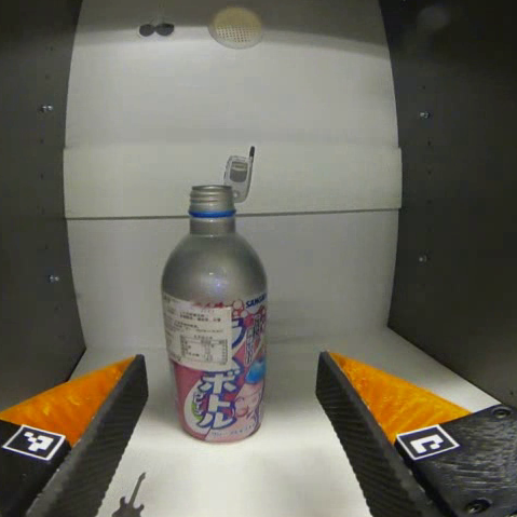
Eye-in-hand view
The breadth of the bottle @ <213, 272> is about 5cm.
The depth of the bottle @ <213, 272> is 16cm.
